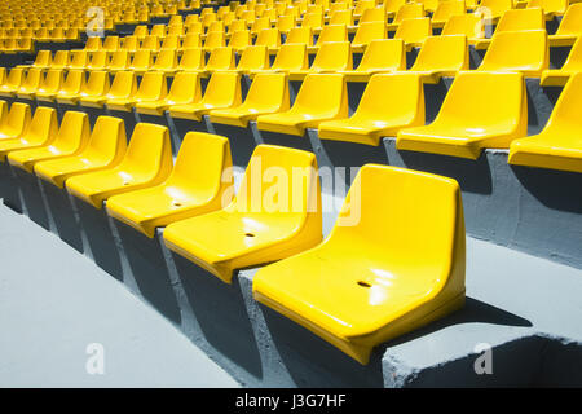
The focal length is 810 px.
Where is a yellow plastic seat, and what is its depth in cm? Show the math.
Location: (377, 263)
Endpoints: (296, 322), (459, 201)
Span in pixels = sqrt((459 - 296)^2 + (322 - 201)^2) = 203 px
Actual span: about 47.1 cm
Depth = focal length * actual span / span in pixels = 810 * 47.1 / 203 = 187.9 cm
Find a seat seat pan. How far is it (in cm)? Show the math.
Location: (236, 239)
Endpoints: (166, 243), (318, 239)
Span in pixels = sqrt((318 - 166)^2 + (243 - 239)^2) = 152 px
Actual span: about 41.0 cm
Depth = focal length * actual span / span in pixels = 810 * 41.0 / 152 = 218.5 cm
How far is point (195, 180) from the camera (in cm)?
264.9
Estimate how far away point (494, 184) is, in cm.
230.4
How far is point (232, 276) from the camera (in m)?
2.07
